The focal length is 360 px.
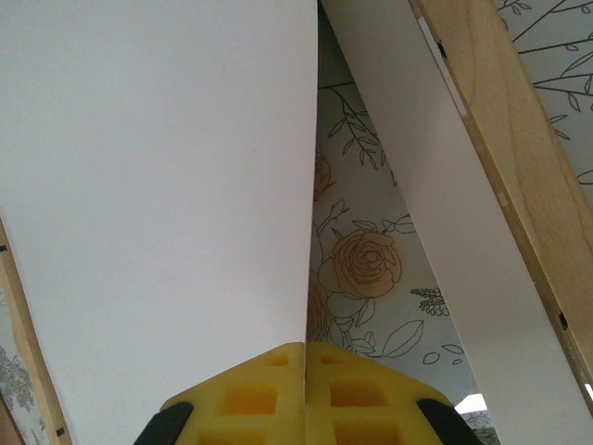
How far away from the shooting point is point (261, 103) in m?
0.146

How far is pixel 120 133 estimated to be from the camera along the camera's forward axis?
0.193m

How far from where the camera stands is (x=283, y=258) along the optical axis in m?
0.152

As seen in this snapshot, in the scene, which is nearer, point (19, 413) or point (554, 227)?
point (554, 227)

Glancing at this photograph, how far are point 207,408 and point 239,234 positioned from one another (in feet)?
0.340

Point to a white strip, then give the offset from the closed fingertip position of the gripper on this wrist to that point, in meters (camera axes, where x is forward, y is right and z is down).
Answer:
(435,260), offset (0.029, 0.045, -0.023)

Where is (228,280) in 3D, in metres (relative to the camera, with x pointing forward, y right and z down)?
(0.168, -0.033, 0.027)

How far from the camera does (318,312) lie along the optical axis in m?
0.148

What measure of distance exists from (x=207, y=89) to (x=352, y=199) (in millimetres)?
82

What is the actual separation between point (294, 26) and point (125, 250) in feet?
0.486

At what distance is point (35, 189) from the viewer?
0.242m

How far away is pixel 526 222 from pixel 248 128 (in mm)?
107

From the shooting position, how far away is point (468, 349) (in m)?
0.119

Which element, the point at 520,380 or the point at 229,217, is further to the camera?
the point at 229,217

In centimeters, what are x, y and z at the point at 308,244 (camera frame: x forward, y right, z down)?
(14.6, 0.4, 0.9)

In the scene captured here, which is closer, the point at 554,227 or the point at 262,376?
the point at 262,376

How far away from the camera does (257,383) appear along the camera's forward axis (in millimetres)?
71

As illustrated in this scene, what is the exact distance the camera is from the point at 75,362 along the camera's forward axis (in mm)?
243
